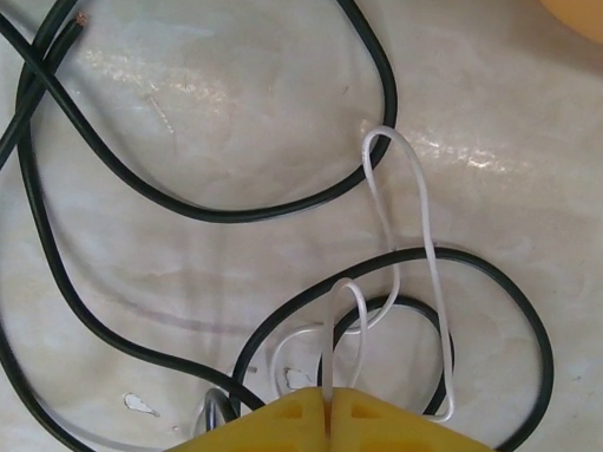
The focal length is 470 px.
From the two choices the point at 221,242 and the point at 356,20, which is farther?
the point at 221,242

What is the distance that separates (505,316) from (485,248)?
0.024 meters

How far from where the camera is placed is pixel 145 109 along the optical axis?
4.69 inches

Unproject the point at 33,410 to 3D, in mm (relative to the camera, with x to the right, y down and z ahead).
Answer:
(-83, 57, 145)

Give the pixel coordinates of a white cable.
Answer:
(428, 243)

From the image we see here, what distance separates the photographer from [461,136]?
120 millimetres

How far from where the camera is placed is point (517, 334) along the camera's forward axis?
0.451 feet

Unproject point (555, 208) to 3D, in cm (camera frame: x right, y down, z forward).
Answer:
(7.0, -0.5, 12.5)

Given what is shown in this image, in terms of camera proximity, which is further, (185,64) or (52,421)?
(52,421)

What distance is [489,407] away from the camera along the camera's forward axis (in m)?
0.146

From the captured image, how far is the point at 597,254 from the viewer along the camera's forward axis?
0.424 ft

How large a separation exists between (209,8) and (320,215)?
0.058m

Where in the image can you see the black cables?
[179, 203]

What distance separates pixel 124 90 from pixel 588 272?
0.449 ft

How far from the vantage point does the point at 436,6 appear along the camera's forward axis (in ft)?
0.362

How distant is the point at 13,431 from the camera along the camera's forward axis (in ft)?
0.493

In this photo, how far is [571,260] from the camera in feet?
0.426

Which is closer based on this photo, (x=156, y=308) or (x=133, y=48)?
(x=133, y=48)

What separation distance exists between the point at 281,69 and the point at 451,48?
4.2 cm
